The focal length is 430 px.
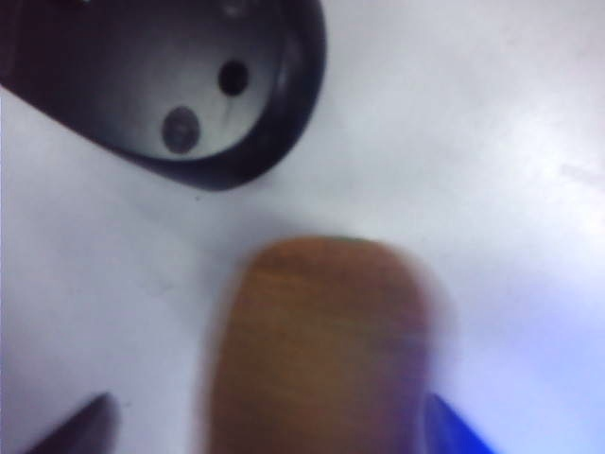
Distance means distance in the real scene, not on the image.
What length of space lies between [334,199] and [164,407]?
0.08 m

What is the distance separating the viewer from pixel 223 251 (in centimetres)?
12.5

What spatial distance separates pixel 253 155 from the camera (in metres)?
0.08

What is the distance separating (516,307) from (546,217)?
0.082 feet

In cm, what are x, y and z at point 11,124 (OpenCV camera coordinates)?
(-9.0, -3.1, 13.0)

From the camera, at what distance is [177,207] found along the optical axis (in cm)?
12.5

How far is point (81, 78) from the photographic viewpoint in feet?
0.28

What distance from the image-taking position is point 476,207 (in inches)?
4.45

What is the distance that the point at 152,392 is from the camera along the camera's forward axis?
0.13m

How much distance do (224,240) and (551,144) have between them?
0.09 m

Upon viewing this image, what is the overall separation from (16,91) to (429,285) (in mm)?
108

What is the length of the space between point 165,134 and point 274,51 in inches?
0.98

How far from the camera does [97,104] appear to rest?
0.274ft

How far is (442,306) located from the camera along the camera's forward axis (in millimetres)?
117

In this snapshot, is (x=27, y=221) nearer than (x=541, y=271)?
No

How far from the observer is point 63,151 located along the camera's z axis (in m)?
0.13

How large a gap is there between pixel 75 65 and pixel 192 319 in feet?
0.24

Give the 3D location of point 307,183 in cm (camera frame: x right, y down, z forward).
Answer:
(-0.1, -1.2, 11.9)

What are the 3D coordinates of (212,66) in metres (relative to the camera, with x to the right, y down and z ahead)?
(-0.017, -0.029, 0.076)

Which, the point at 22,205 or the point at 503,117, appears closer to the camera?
the point at 503,117
